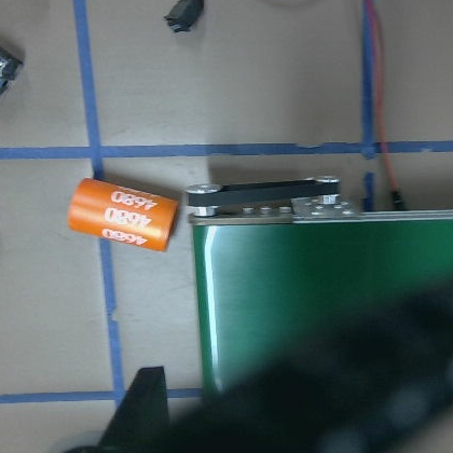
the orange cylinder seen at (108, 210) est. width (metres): 0.04
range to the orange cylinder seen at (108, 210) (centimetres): 41
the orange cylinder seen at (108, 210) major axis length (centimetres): 8
